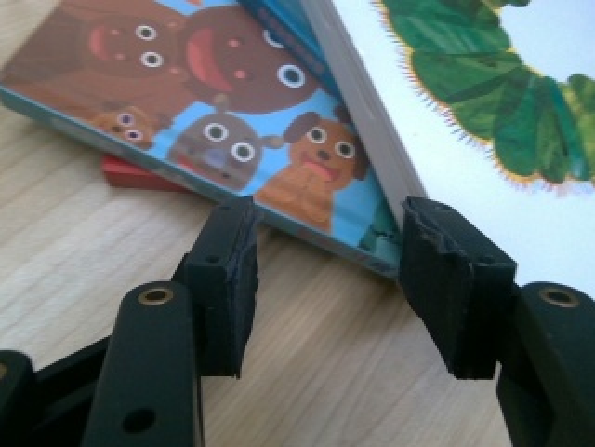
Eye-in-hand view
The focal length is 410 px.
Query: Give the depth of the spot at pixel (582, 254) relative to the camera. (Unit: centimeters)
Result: 9.7 centimeters
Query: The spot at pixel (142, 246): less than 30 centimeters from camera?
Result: Yes
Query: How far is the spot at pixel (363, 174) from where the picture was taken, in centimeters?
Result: 12.7 centimeters
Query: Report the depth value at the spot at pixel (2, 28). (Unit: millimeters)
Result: 130 millimeters
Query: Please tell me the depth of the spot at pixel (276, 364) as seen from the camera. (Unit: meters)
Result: 0.120 meters
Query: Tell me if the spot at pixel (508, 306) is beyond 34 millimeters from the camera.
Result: Yes
